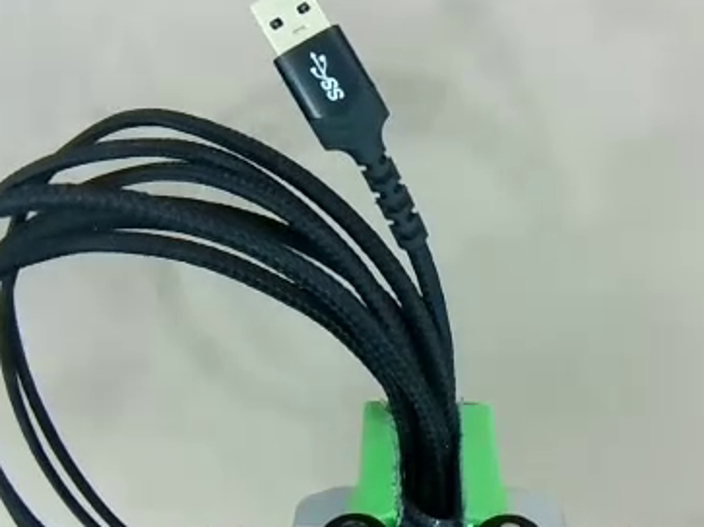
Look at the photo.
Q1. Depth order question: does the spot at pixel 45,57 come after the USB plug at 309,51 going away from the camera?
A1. Yes

